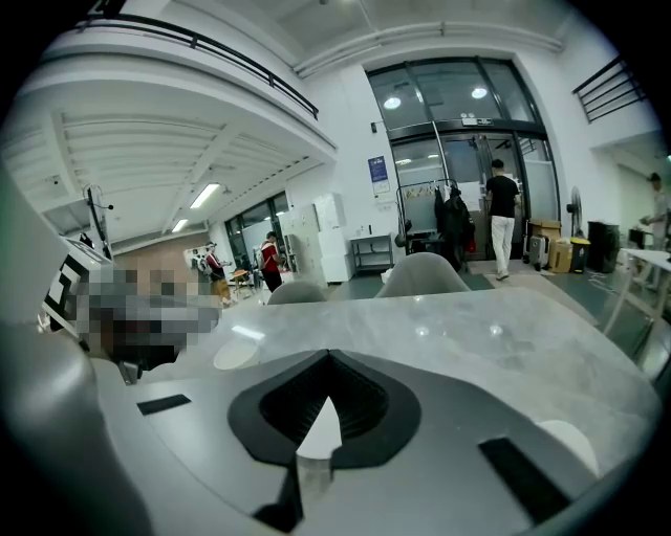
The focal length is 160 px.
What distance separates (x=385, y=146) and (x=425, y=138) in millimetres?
840

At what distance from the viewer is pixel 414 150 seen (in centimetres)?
235.2

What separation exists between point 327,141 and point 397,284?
3.032 metres

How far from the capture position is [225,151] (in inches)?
72.36

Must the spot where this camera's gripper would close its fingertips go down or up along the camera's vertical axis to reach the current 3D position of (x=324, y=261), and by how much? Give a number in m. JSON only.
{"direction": "up", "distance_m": 0.264}

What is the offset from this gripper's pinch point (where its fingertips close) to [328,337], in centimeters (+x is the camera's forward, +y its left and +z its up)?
(24.6, -0.1, -10.0)

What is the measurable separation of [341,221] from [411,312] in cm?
274.2

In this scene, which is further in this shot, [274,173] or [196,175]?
[274,173]

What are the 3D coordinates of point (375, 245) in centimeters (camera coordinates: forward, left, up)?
(284.7, -83.1, 49.9)

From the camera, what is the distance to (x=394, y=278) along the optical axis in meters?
0.730

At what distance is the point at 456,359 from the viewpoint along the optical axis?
0.670ft

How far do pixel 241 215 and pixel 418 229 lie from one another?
486.2 cm

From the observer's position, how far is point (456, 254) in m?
1.455

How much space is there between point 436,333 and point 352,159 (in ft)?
10.775

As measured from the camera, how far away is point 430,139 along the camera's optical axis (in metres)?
2.157

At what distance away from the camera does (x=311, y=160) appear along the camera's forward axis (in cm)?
285.8

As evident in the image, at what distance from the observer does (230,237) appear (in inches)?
176.78

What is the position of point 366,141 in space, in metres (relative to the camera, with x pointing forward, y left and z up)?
(2.420, -0.660, 2.442)

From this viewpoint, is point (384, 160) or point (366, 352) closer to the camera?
point (366, 352)

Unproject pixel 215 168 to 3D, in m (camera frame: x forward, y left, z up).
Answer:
(2.136, 2.057, 1.864)

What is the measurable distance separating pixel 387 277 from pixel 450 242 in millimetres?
1078

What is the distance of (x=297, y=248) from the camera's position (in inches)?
127.42

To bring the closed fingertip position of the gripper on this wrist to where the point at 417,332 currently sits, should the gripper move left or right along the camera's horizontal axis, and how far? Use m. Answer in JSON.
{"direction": "right", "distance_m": 0.191}

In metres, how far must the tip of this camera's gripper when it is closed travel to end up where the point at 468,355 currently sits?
0.275

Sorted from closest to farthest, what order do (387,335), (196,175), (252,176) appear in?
(387,335) → (196,175) → (252,176)

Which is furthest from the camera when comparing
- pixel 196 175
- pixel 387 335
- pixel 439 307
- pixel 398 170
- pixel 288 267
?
pixel 288 267

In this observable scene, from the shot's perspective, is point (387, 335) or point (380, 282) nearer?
point (387, 335)
